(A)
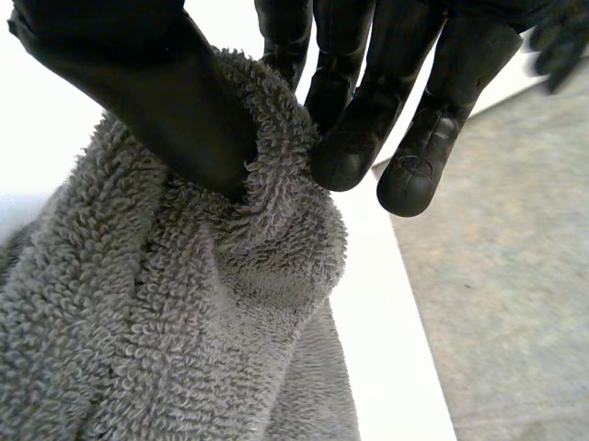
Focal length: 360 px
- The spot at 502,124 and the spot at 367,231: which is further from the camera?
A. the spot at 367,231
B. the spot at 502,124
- B
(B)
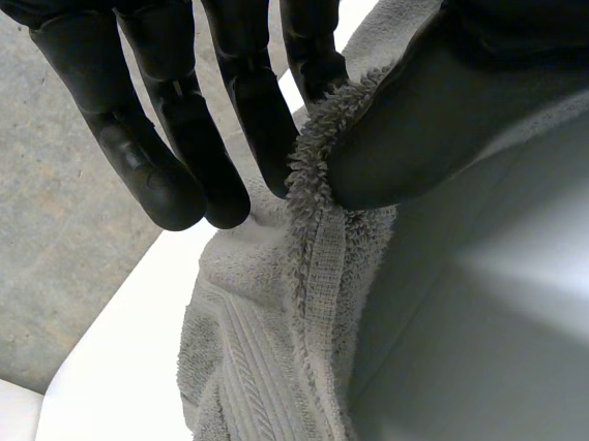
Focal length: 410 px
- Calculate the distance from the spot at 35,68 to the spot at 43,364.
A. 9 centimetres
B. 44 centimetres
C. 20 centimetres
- B
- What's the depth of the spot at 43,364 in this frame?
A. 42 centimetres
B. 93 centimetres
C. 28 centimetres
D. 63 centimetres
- D
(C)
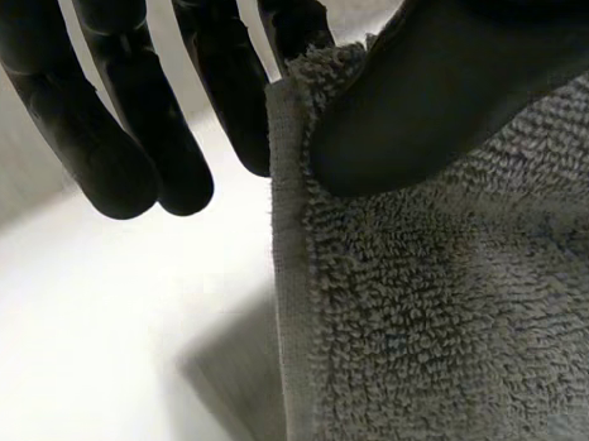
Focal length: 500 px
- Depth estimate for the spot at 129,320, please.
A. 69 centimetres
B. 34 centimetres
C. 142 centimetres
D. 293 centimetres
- B
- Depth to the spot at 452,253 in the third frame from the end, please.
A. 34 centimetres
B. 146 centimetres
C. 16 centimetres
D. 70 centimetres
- D
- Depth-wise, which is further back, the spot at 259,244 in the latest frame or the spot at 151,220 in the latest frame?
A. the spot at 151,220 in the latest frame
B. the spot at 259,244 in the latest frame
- A
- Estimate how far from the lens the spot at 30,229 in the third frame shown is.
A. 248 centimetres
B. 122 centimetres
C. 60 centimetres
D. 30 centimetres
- C
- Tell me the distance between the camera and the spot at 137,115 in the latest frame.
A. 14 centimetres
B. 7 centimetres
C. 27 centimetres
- A
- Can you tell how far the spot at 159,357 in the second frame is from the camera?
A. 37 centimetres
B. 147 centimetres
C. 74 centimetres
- A
